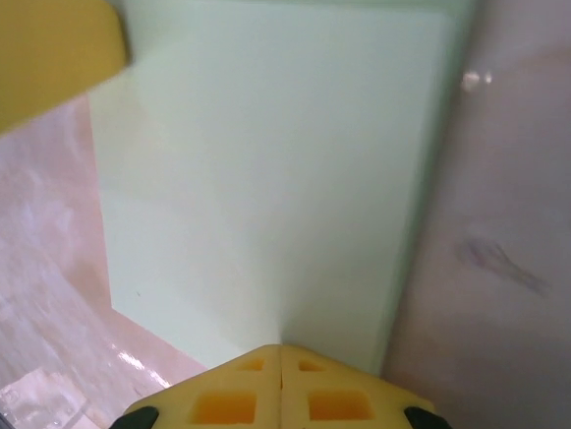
* **the paper seen at (263, 176) camera distance:** 8.1 cm.
* **the spot at (323, 157) range from camera:** 7.2 cm.
* **dist the spot at (365, 395) to the paper seen at (263, 176):** 4.6 cm.
* **point-to-point distance the spot at (309, 338)–the spot at (369, 64):** 5.8 cm.
* **the spot at (477, 415) range from camera:** 7.0 cm.
